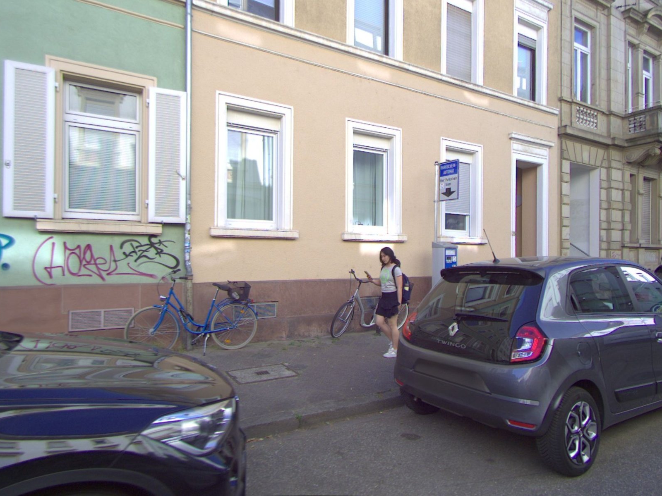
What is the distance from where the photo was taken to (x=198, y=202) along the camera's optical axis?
20.1ft

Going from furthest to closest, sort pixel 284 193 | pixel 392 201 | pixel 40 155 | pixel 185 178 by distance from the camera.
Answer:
pixel 392 201
pixel 284 193
pixel 185 178
pixel 40 155

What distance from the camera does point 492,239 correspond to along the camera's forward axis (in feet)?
32.1

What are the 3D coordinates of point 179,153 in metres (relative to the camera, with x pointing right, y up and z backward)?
(-2.21, 1.32, -5.88)

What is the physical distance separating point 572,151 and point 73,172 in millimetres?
11947

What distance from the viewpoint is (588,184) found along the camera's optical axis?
40.4ft

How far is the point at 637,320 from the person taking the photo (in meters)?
3.59

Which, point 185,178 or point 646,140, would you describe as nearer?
point 185,178

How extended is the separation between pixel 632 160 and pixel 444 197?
8429mm

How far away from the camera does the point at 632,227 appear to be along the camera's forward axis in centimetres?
1302

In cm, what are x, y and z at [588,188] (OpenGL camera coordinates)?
(756, 168, -1230)

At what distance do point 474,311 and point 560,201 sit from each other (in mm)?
9327

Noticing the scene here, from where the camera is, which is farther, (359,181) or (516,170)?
(516,170)

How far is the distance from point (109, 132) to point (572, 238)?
41.7 feet

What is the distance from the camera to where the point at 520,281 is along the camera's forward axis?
3.30 meters

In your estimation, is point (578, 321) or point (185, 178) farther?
point (185, 178)

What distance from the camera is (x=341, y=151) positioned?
7576 mm

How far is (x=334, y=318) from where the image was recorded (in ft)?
23.9

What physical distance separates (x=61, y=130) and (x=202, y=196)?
6.55 feet

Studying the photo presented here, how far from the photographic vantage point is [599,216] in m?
12.3

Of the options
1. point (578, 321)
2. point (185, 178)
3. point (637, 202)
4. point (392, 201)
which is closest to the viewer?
point (578, 321)

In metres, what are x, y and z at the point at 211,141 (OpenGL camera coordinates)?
(-1.86, 1.59, -6.27)

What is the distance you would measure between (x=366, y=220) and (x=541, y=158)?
17.7 ft
